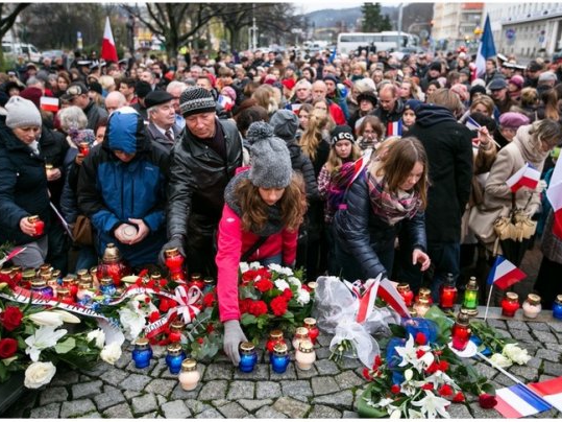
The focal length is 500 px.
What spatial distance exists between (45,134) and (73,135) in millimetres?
607

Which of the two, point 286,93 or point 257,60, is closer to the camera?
point 286,93

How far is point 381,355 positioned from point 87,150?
3100mm

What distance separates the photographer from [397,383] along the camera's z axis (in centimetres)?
243

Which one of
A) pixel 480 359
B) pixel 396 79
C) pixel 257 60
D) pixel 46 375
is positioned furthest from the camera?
pixel 257 60

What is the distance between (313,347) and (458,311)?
112cm

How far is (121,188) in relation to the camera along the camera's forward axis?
3.74m

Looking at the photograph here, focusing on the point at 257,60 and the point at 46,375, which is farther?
the point at 257,60

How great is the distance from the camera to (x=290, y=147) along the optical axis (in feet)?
14.3

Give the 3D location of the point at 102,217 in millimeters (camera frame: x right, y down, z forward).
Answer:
(-1337, 51, 3755)

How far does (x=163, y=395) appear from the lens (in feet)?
8.01

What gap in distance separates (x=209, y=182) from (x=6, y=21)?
66.7ft

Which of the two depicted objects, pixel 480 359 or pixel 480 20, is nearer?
pixel 480 359

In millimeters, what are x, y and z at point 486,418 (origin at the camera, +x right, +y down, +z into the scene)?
(949, 956, 2314)

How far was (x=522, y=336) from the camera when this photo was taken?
309 cm

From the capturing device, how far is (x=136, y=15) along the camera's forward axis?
2494cm

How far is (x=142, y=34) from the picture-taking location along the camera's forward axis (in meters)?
69.6

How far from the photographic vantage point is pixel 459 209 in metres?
4.38

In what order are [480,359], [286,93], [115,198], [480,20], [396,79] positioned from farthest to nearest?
[480,20]
[396,79]
[286,93]
[115,198]
[480,359]

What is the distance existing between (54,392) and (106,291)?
770 millimetres

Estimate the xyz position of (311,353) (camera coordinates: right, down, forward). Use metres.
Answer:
(0.16, 0.74, 2.62)

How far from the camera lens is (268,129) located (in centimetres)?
278

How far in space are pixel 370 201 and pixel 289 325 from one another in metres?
1.01
